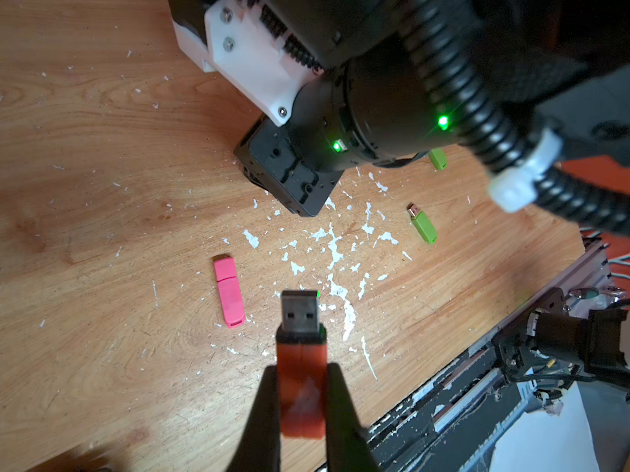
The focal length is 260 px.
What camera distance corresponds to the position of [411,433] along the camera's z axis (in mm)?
330

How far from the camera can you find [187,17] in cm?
14.8

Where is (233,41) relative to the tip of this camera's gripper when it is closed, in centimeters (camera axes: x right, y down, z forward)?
(-4.4, -15.4, 5.2)

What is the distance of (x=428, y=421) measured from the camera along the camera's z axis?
34.3 centimetres

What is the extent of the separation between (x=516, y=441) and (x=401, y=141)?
51.2 cm

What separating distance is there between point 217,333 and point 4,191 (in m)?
0.189

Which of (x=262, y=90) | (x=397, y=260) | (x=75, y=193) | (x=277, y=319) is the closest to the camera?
(x=262, y=90)

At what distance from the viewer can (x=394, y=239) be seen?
340 mm

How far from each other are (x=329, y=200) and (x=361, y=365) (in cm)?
17.9

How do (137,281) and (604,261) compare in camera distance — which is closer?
(137,281)

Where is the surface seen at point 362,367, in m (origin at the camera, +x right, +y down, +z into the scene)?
(0.053, 0.139, 0.306)

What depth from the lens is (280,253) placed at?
27.3 cm

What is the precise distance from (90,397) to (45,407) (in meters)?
0.026

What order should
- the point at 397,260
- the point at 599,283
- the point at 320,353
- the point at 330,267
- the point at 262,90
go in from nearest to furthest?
the point at 320,353 → the point at 262,90 → the point at 330,267 → the point at 397,260 → the point at 599,283

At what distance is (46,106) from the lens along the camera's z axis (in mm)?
197

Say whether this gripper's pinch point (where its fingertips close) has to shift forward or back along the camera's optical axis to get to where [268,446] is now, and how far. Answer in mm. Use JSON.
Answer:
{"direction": "back", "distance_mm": 34}

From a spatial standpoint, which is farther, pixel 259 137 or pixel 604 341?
pixel 604 341

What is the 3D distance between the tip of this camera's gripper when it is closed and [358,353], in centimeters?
22.8

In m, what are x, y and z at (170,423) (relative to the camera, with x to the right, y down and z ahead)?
(-0.122, 0.147, 0.221)

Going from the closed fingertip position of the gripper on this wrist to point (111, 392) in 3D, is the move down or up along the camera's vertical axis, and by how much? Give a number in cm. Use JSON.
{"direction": "down", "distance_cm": 6.7}

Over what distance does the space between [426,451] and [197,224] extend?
1.204 feet

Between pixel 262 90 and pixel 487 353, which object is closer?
pixel 262 90

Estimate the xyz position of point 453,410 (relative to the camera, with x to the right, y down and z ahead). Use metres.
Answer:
(0.182, 0.216, 0.363)

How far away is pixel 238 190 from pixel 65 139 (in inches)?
5.47

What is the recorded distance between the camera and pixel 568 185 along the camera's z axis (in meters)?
0.078

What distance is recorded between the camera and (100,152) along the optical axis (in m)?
0.211

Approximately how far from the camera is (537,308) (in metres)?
0.453
